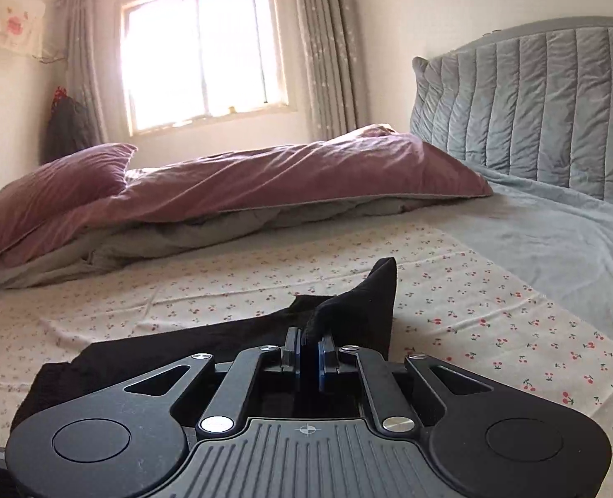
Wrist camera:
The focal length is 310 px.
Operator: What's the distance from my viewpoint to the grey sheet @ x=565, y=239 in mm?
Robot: 497 mm
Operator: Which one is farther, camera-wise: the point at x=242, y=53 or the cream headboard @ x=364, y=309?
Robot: I can't see the cream headboard here.
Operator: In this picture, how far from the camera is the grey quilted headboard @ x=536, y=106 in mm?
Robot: 742 mm
